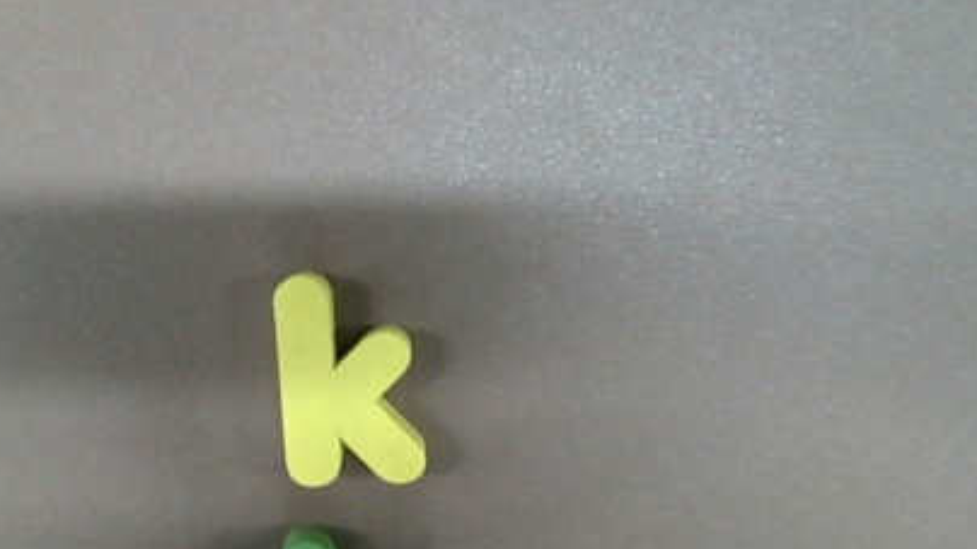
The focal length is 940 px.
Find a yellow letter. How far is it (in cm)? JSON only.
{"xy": [332, 397], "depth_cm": 14.4}
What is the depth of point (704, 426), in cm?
14.9
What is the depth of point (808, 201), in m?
0.145
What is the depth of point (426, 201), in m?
0.148
